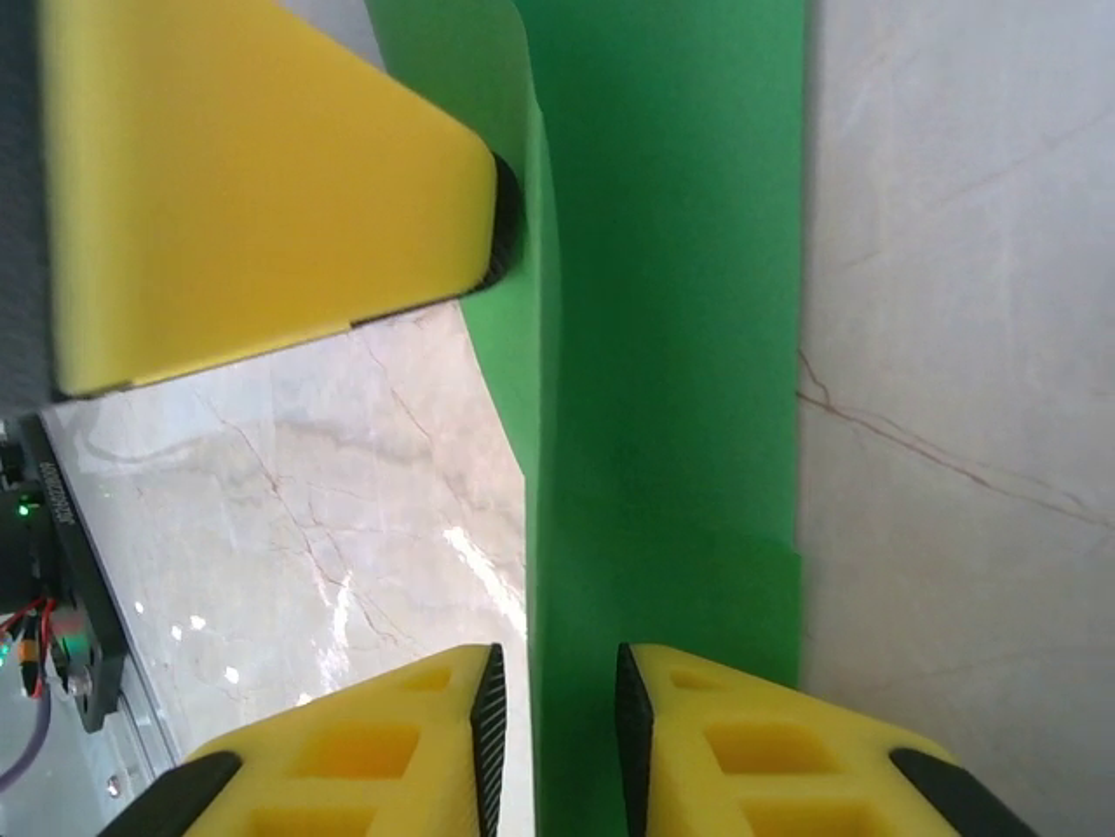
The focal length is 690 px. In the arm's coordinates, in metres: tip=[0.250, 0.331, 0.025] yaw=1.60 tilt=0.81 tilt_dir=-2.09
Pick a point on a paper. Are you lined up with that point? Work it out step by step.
Paper: at (671, 349)
Where the gripper would land if it went straight down: (599, 659)
Offset right in the picture: about 0.010 m
Offset up in the picture: about 0.044 m
Picture right, in the arm's axes = (cos(yaw), sin(yaw)) = (cos(1.60), sin(1.60)) = (-0.029, 1.000)
Picture up, in the arm's axes = (-sin(yaw), cos(yaw)) = (-1.000, -0.029)
Move = offset right * picture right + offset up * picture up = 0.010 * (-0.029, 1.000) + 0.044 * (-1.000, -0.029) = (-0.044, 0.009) m
Goal = tip + move = (0.250, 0.331) + (-0.044, 0.009) = (0.206, 0.340) m
Length of the move = sqrt((-0.044)^2 + 0.009^2) = 0.045 m
Lined up (within 0.02 m)? 0.045 >= 0.02, so no
